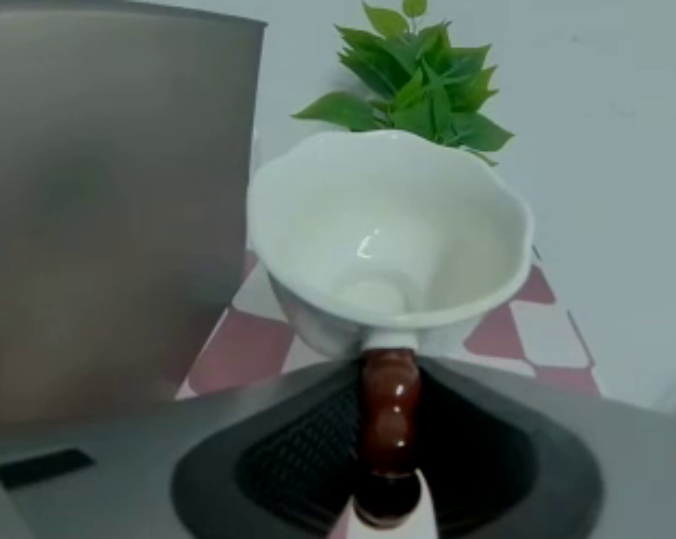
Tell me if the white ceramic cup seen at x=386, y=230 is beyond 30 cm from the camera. no
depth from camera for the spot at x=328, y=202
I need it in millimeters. I'd estimate 145 mm.
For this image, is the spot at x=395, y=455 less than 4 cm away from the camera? no
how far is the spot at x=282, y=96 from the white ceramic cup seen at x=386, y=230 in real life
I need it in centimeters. Estimated: 42.0 cm.
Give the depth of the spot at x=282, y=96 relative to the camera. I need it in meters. About 0.466 m from the camera.
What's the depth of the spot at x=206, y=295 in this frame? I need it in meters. About 0.252 m from the camera.
